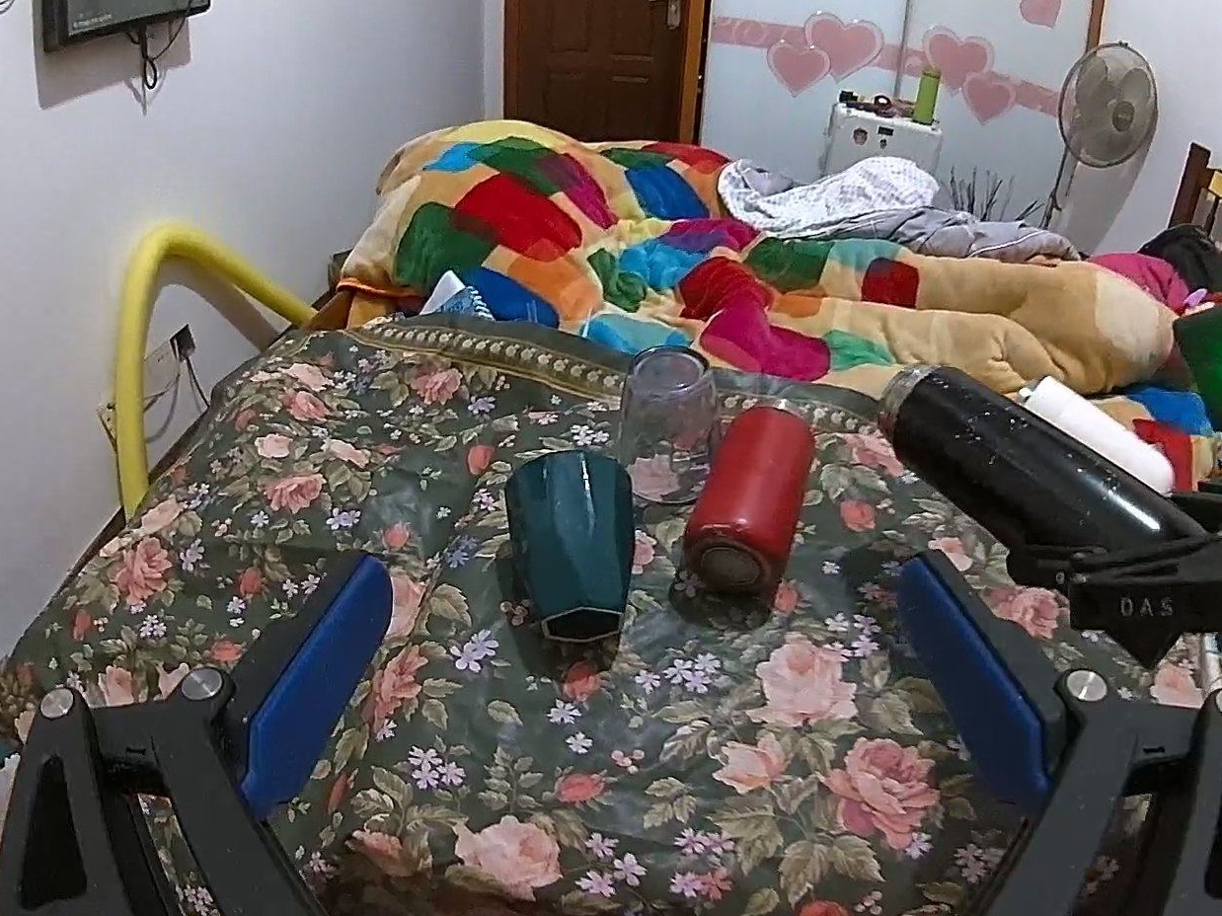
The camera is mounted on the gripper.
Suppose someone pokes the fan so it slides left in the picture; does it go away from the centre or toward the centre of the frame? -> toward the centre
For a person facing the camera, which one is on their left, the red flask or the fan? -> the fan
In a depth map from this camera where larger values mean farther, would the fan have a larger value than the red flask? -> yes
If the fan were moved to exactly where the red flask is, would it look bigger in the photo? -> yes
